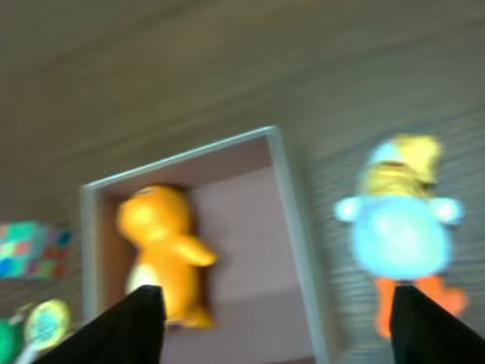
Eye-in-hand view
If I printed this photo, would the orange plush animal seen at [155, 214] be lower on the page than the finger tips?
no
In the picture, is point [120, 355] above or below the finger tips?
below
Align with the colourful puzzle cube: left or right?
left
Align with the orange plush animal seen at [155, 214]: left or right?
left
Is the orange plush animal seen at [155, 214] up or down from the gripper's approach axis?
down
